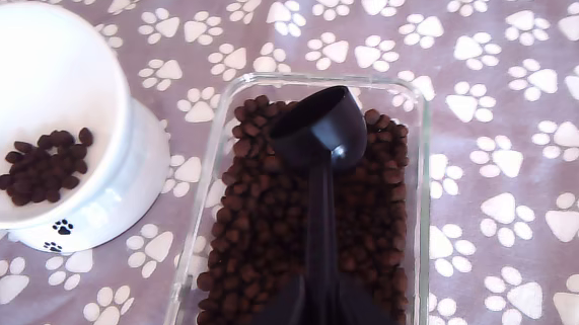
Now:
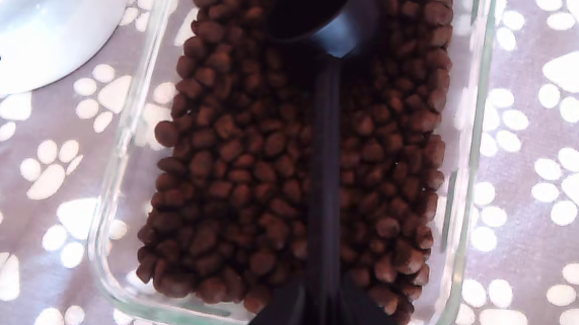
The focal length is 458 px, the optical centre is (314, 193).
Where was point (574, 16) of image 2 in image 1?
[499, 167]
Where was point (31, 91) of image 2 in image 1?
[92, 248]
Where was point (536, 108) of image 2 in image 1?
[480, 237]
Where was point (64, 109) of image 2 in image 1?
[118, 261]
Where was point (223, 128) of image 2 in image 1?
[246, 274]
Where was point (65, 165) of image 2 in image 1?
[119, 306]
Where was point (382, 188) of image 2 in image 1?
hidden
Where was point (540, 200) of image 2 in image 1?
[492, 310]
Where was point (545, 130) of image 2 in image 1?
[488, 253]
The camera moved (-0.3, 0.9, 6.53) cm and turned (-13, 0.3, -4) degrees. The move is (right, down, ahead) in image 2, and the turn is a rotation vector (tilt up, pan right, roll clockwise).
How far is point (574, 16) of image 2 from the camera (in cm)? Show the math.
Same point in image 1: (499, 167)
Lens distortion: small
Corrected for the turn = (499, 167) rotated by (13, -0.3, 4) degrees = (508, 73)
Parallax in x = 508 - 574 = -66 px
Pixels from centre = 508 - 314 = 194 px
Depth = (focal length * move right - pixels from centre * move ahead) / parallax = (458 * (-0.3) - 194 * 6.53) / (-66) = (-137.4 - 1266.82) / (-66) = -1404.22 / (-66) = 21.3 cm
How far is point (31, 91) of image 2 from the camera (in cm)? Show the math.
Same point in image 1: (92, 248)
Lens distortion: small
Corrected for the turn = (92, 248) rotated by (13, -0.3, 4) degrees = (89, 128)
Parallax in x = 89 - 31 = 58 px
Pixels from centre = 89 - 314 = -225 px
Depth = (focal length * move right - pixels from centre * move ahead) / parallax = (458 * (-0.3) - (-225) * 6.53) / 58 = (-137.4 - (-1469.25)) / 58 = 1331.85 / 58 = 23.0 cm
